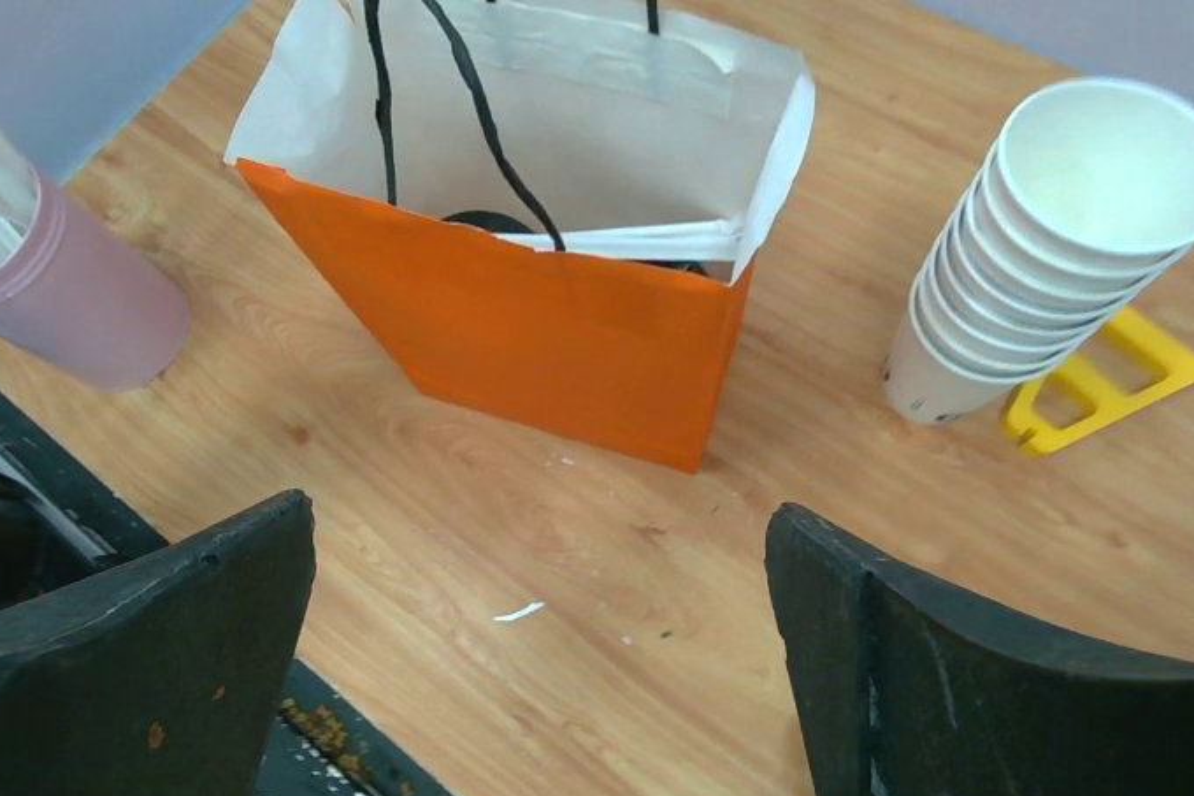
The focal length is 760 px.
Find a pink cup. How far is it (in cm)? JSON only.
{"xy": [76, 299], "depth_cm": 49.1}
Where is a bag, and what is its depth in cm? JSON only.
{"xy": [522, 159], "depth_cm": 43.2}
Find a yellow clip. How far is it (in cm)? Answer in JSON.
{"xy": [1131, 332], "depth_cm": 50.3}
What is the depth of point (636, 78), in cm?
34.4
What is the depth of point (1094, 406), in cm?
48.9
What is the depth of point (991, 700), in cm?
6.8
